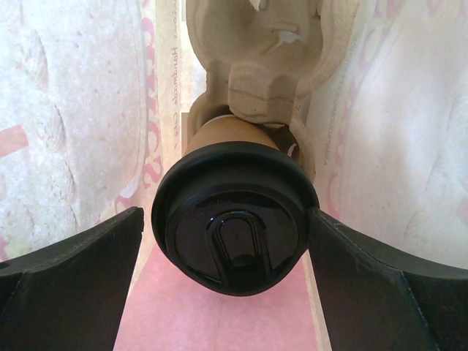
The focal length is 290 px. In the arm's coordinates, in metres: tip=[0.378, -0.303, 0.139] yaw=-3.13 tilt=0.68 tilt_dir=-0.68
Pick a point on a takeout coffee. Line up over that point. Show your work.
Takeout coffee: at (234, 219)
Where the gripper would land: (223, 215)
Error right in the picture ~ 0.013 m
Error up in the picture ~ 0.007 m
Picture right, in the arm's axes = (cos(yaw), sin(yaw)) = (cos(-3.13), sin(-3.13)) = (-1.000, -0.012)
Picture up, in the arm's axes = (-sin(yaw), cos(yaw)) = (0.012, -1.000)
Move = error right * picture right + error up * picture up = 0.013 * (-1.000, -0.012) + 0.007 * (0.012, -1.000) = (-0.013, -0.007) m
Target = tip + move = (0.378, -0.303) + (-0.013, -0.007) = (0.365, -0.310) m
Distance to move = sqrt((-0.013)**2 + (-0.007)**2) = 0.015 m
Lined up before the move (within 0.02 m)? 0.015 < 0.02, so yes
